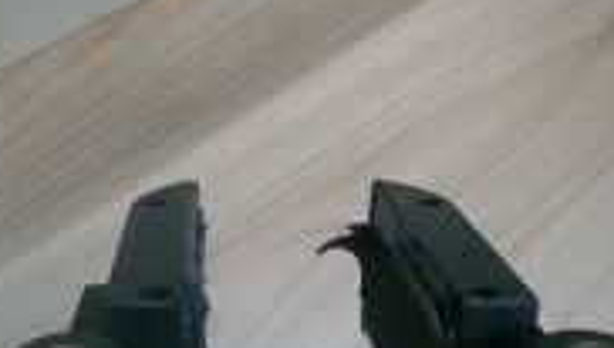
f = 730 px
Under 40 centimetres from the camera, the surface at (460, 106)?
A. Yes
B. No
A.
